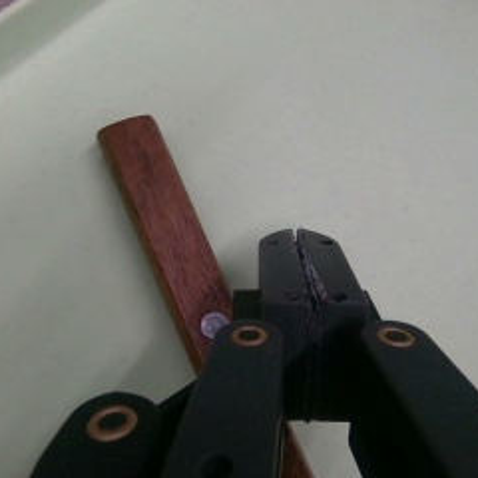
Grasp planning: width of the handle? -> About 1.4 centimetres
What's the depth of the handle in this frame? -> About 10.9 centimetres
